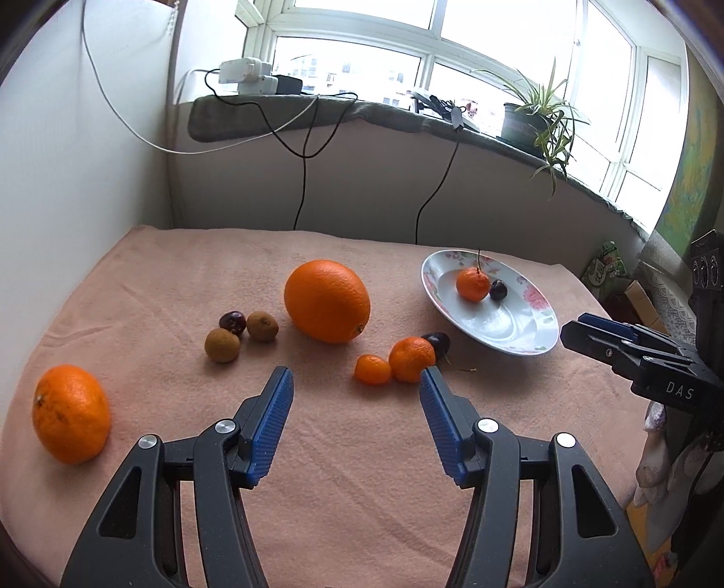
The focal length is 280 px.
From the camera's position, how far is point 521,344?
251mm

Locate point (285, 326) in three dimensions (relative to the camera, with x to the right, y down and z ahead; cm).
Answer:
(-6.4, 2.3, 24.2)

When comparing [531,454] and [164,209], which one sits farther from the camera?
[164,209]

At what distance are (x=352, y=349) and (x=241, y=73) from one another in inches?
19.37

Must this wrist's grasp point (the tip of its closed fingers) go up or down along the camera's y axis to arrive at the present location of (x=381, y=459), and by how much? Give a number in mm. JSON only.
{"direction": "down", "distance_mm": 70}

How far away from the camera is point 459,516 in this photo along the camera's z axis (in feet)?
0.430

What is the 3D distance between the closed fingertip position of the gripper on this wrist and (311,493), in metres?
0.085

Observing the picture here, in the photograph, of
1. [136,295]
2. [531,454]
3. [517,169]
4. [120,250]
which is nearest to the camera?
[531,454]

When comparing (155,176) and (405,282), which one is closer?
(405,282)

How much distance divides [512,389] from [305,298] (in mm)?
202

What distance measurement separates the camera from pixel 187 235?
328 millimetres

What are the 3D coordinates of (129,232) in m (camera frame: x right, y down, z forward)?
(-0.343, -0.103, 0.307)

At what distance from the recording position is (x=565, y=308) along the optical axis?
1.161ft

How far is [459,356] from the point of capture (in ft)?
0.812

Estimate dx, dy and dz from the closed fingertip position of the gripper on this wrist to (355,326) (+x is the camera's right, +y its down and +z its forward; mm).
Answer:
(0, -15, 85)

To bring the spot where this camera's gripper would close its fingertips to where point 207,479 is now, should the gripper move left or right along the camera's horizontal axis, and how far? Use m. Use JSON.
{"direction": "left", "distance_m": 0.037}

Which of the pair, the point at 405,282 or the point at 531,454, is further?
the point at 405,282

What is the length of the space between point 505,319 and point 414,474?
21.9 centimetres

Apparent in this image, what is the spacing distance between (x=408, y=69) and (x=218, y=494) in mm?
1403

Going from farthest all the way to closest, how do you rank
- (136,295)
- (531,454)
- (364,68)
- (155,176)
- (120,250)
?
(364,68), (155,176), (120,250), (136,295), (531,454)

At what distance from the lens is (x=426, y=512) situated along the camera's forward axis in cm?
13.3

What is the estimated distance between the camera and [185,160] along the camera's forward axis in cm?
39.2

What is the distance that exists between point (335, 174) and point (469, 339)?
13.91 inches

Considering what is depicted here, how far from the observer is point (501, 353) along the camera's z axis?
0.257m

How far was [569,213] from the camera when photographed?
56.4cm

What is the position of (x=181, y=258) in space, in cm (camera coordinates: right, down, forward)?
(-21.3, -5.2, 28.8)

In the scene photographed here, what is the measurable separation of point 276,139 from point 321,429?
43.9cm
